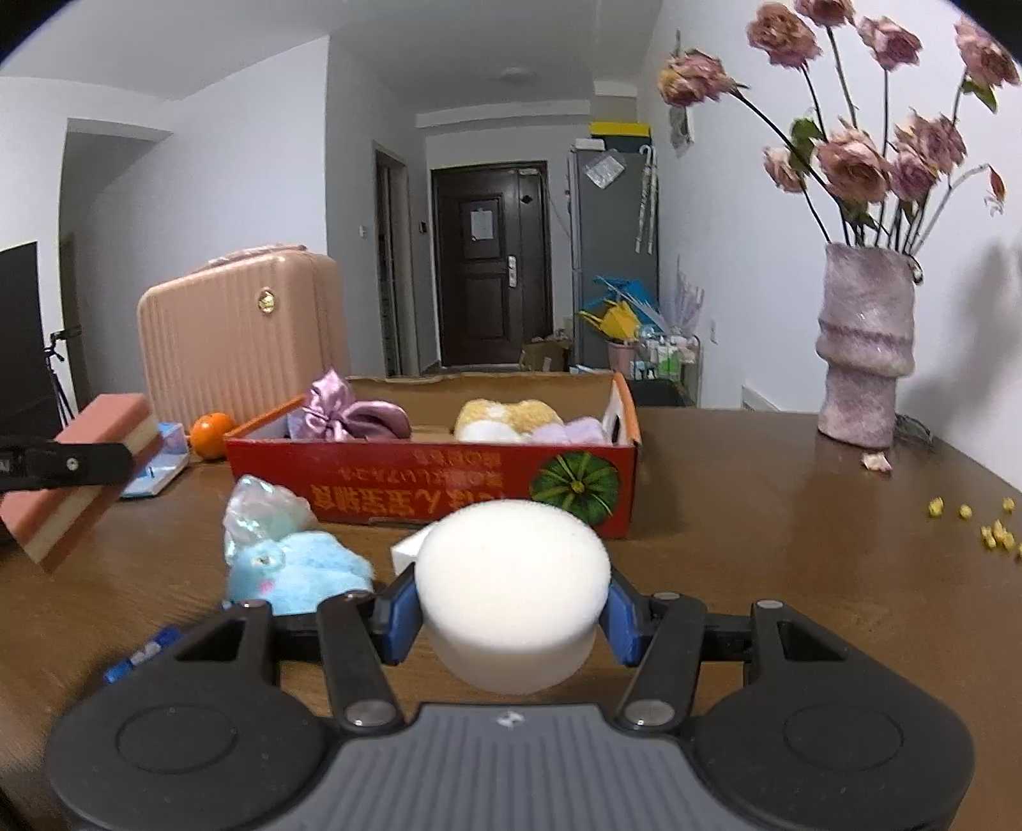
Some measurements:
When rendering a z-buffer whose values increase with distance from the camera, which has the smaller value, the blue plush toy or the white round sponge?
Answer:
the white round sponge
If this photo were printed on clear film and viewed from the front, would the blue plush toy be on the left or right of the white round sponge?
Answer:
left
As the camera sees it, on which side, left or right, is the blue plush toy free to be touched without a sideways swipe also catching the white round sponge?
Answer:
left
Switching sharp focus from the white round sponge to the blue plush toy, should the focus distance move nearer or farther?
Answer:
farther
